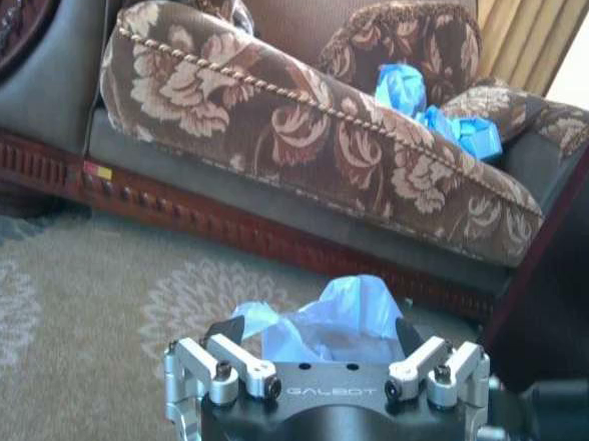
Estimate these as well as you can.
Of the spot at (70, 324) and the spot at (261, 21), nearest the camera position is the spot at (70, 324).
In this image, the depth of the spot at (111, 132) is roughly 72.6 cm.
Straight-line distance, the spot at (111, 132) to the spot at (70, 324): 31.0 cm.
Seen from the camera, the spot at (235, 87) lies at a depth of 68.2 cm.
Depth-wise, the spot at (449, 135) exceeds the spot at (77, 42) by 44.2 cm.
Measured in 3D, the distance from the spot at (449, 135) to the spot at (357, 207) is 49.5 cm.
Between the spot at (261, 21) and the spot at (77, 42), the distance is 88.7 cm.
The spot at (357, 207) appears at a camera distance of 82.1 cm.
